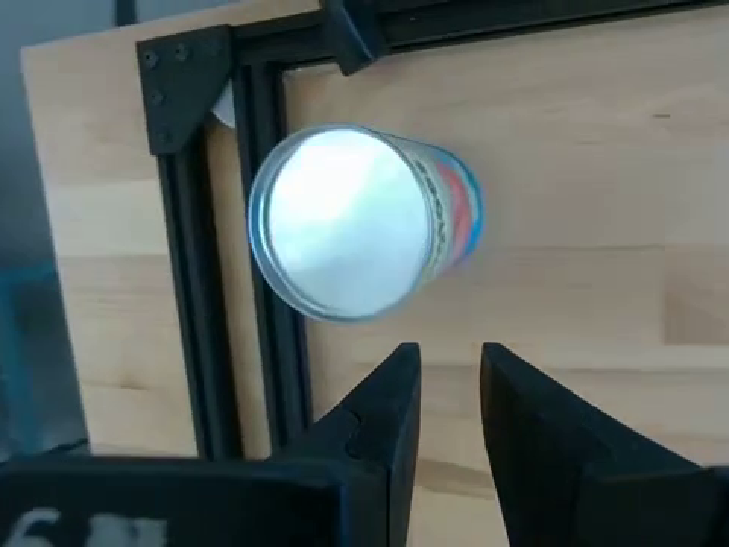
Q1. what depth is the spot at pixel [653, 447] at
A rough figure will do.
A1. ~6 centimetres

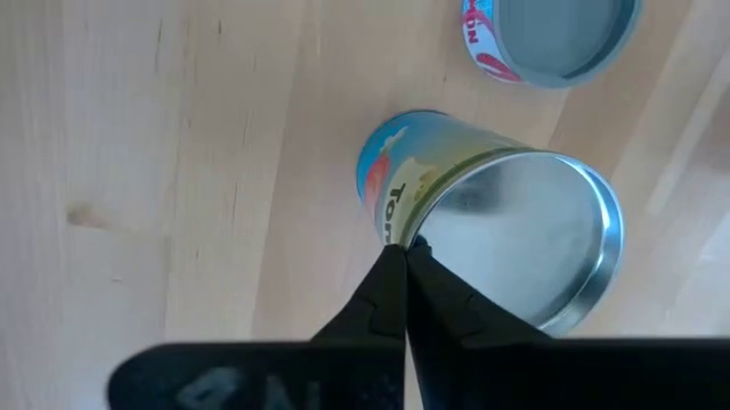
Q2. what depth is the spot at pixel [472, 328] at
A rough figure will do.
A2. ~6 centimetres

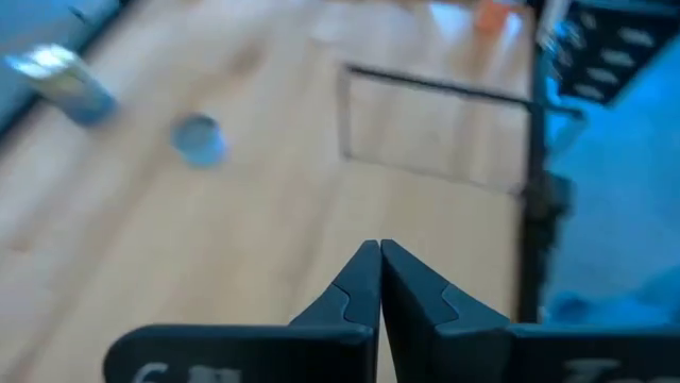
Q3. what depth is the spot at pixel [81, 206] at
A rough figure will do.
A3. ~45 centimetres

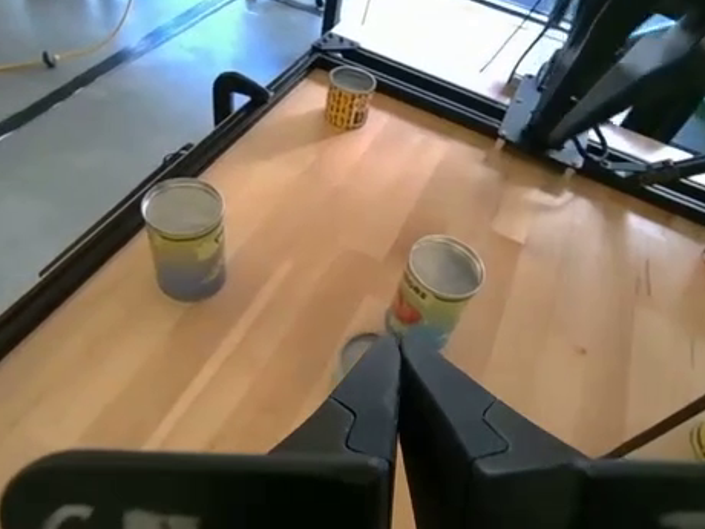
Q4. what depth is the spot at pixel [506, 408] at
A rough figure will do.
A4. ~7 centimetres

